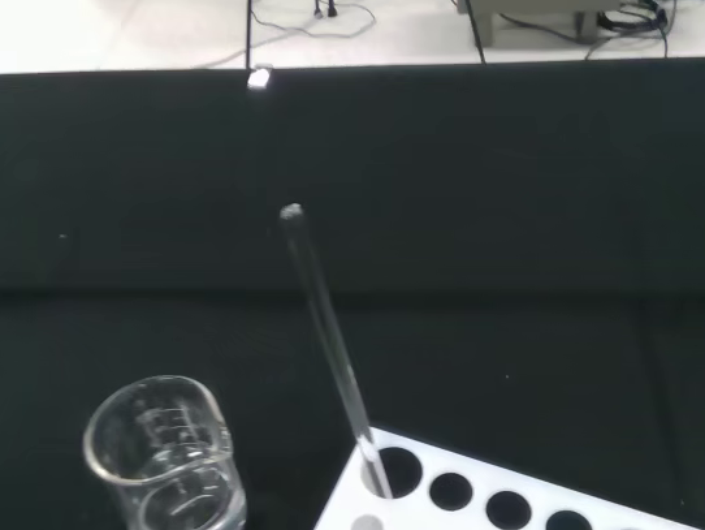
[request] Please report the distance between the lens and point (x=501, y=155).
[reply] Roughly 72.1 cm from the viewpoint.
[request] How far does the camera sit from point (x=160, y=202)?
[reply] Roughly 70.9 cm from the viewpoint.
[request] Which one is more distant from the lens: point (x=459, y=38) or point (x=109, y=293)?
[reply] That would be point (x=459, y=38).
